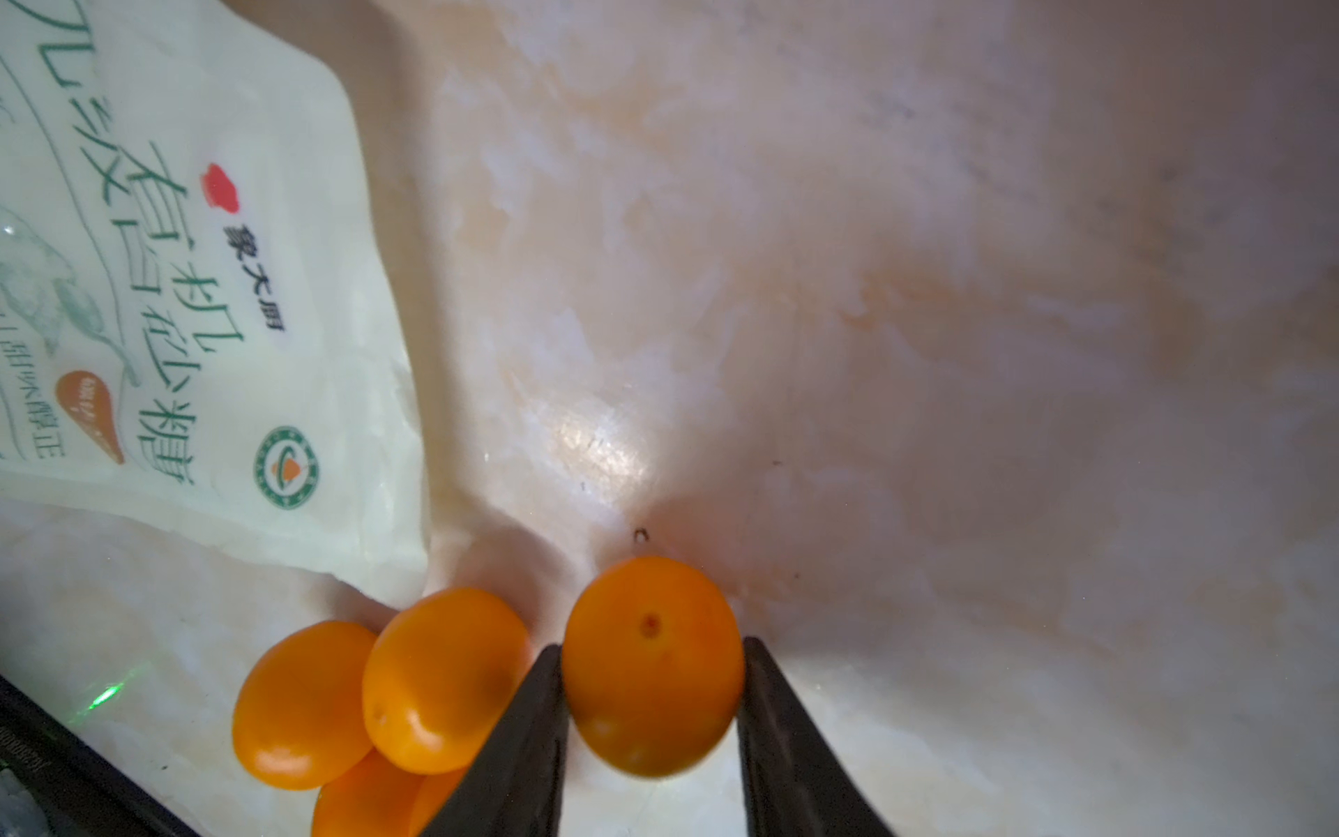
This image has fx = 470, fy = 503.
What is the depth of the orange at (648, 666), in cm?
8.0
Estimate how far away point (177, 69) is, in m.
0.080
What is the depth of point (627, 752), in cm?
7.6
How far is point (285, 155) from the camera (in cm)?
8.0
